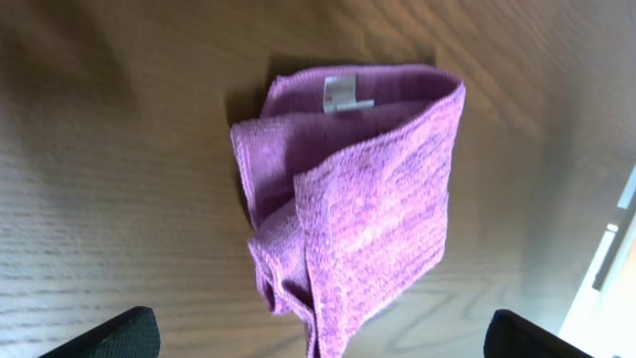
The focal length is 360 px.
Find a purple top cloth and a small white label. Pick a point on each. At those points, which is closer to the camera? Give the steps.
Purple top cloth: pixel (346, 170), depth ~ 16.1 cm
Small white label: pixel (339, 86), depth ~ 19.3 cm
Comparison: 16.1 < 19.3
Closer to the camera: purple top cloth
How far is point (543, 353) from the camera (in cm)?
7.1
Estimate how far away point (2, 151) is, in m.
0.12
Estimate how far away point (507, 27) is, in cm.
29.5
